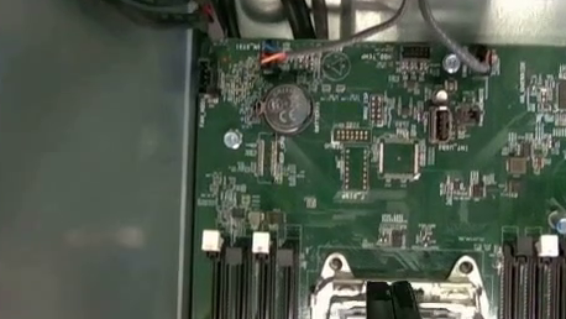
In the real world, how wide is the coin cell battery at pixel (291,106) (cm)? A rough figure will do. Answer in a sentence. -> To fit around the coin cell battery at pixel (291,106), the fingers should spread 2 cm.
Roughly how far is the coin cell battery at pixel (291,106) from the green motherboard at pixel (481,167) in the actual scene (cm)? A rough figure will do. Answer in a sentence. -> The real-world distance between the coin cell battery at pixel (291,106) and the green motherboard at pixel (481,167) is approximately 9 cm.
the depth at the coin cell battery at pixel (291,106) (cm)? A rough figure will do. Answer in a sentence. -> The coin cell battery at pixel (291,106) is at a depth of 21 cm.
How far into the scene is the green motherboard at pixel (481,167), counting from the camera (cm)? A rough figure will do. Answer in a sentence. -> Looking through the camera, the green motherboard at pixel (481,167) is about 21 cm away.
